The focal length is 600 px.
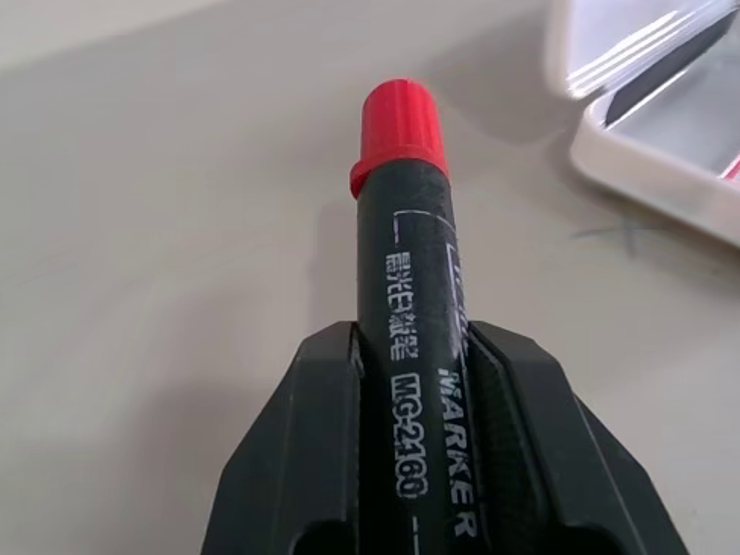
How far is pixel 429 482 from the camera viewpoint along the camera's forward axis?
0.225 feet

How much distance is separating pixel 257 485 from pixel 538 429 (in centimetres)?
3.0

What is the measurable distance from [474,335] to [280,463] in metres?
0.040

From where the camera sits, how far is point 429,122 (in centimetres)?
12.6

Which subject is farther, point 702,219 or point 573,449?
point 702,219

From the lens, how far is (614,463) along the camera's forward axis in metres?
0.063

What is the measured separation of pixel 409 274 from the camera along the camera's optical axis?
0.305ft

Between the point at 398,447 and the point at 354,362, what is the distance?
14mm

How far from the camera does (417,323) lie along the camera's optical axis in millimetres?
85

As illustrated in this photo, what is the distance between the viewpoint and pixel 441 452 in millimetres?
71

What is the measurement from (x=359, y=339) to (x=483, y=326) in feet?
0.064

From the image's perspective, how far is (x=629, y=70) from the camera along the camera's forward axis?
0.609ft

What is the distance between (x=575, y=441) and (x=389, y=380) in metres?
0.025

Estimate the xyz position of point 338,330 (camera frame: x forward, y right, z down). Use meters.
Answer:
(0.095, -0.005, 0.009)

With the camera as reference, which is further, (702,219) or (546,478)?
(702,219)

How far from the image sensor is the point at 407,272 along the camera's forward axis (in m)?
0.093

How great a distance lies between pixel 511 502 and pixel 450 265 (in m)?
0.044

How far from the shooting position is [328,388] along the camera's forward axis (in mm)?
72

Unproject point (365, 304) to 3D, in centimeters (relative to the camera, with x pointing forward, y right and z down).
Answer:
(9.6, -0.1, 0.4)

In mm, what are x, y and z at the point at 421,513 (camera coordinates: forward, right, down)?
(67, 6, 27)
